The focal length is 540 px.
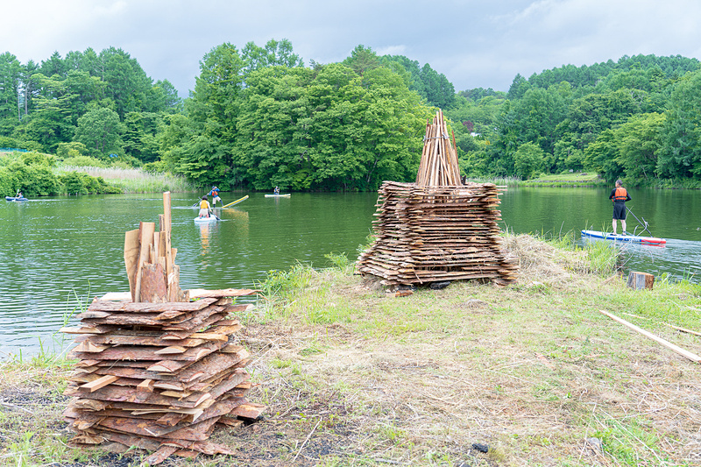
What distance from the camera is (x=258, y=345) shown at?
244 inches

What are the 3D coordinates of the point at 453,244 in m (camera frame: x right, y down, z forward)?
(1.77, 0.20, 9.33)

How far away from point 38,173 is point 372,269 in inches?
1606

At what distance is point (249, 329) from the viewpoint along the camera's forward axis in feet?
22.5

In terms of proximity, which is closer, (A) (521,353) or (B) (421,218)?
(A) (521,353)

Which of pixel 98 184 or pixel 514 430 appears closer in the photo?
pixel 514 430

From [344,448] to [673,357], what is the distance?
3.73m

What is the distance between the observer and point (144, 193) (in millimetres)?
47469

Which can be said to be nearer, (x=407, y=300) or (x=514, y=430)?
(x=514, y=430)

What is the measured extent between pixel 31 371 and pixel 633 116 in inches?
3155

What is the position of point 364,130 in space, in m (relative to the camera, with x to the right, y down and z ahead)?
(1.29, -9.77, 51.72)

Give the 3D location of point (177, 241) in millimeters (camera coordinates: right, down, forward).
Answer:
(-5937, 271, 18625)

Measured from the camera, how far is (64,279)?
12.3m

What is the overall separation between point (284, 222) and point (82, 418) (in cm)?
2112

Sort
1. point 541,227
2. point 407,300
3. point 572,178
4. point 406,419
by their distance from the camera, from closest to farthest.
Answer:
point 406,419 → point 407,300 → point 541,227 → point 572,178

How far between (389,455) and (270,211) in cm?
2756

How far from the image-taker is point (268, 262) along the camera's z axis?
1448 centimetres

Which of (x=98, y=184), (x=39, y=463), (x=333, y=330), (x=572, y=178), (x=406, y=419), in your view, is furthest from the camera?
(x=572, y=178)

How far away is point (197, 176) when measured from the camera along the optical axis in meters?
54.3

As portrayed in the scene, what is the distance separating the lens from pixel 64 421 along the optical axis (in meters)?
4.15

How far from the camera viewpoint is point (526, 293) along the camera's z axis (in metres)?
8.88

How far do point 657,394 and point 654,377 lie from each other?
18.7 inches

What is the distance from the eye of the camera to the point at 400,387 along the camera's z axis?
4750 millimetres
